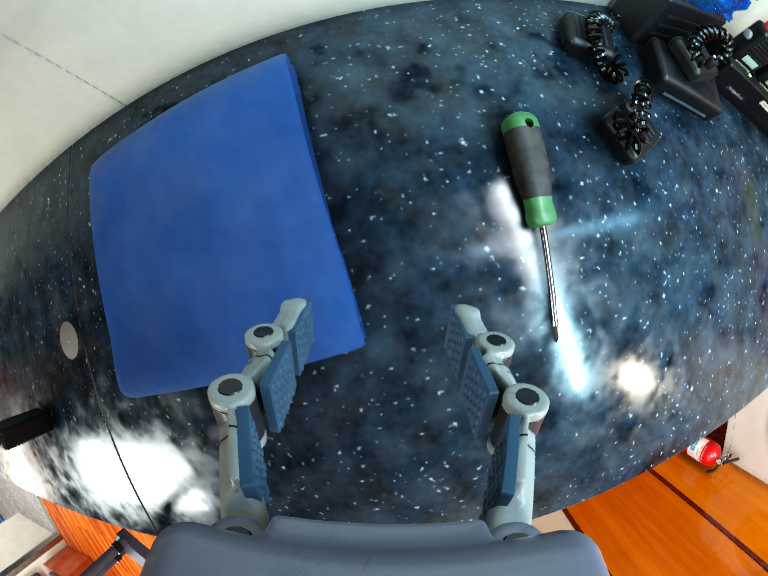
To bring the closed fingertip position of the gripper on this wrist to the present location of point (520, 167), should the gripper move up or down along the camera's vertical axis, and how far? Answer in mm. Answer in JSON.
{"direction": "up", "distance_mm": 122}

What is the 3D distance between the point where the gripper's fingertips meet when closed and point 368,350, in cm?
14.9

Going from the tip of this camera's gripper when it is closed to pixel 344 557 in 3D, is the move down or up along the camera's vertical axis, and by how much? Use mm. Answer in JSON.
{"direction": "down", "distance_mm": 17}

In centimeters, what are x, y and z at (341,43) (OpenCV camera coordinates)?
(-4.3, -24.8, 27.5)

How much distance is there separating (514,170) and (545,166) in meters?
0.027

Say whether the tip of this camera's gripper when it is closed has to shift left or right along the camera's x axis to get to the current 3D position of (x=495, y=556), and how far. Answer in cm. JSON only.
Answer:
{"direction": "right", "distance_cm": 1.9}

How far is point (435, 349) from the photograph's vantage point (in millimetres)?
280

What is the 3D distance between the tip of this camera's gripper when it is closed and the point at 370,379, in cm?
15.7

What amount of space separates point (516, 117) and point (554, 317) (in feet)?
0.570

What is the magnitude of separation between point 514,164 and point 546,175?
29 mm

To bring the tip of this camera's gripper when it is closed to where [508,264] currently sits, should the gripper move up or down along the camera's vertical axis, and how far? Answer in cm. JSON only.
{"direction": "up", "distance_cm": 4.3}

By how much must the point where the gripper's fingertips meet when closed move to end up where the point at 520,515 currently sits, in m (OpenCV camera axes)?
(0.034, 0.031, -0.077)

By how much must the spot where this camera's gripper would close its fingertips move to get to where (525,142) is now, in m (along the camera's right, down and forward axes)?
(0.118, -0.142, 0.102)

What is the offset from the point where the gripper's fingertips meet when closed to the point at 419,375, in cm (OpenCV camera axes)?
(3.3, 5.3, 14.4)

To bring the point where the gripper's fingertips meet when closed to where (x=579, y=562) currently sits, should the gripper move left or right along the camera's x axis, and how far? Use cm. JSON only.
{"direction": "right", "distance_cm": 3.2}

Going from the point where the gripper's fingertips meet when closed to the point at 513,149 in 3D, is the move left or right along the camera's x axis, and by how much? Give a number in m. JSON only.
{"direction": "right", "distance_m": 0.110}

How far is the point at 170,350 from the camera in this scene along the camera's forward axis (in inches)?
10.45

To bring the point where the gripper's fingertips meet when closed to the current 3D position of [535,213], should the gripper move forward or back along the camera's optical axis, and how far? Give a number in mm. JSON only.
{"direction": "forward", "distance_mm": 112}

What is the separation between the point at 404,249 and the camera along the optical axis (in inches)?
10.98

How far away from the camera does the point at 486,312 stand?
0.908 feet
